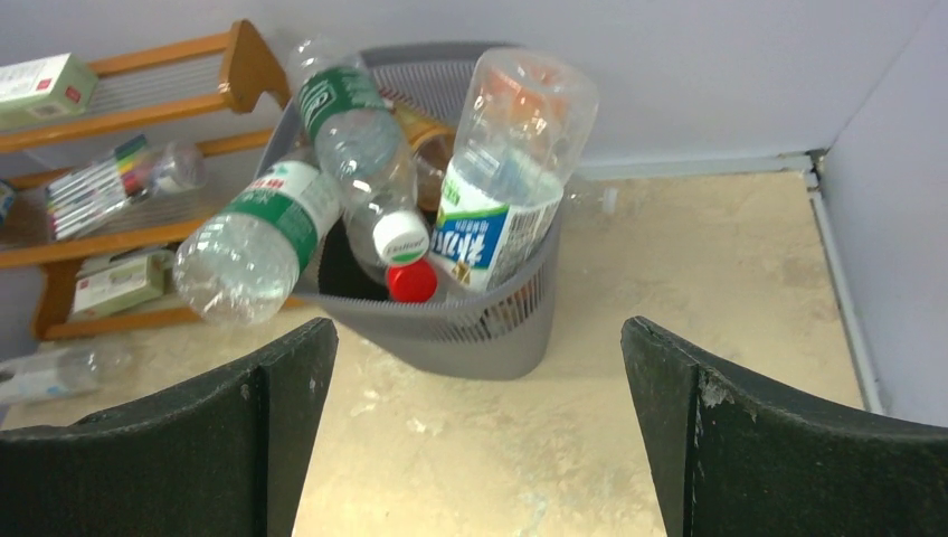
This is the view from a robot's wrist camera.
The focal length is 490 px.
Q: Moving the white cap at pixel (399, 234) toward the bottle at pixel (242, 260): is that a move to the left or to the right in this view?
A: left
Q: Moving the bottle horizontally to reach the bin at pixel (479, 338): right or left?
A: right
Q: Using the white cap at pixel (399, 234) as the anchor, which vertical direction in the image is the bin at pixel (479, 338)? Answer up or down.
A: down
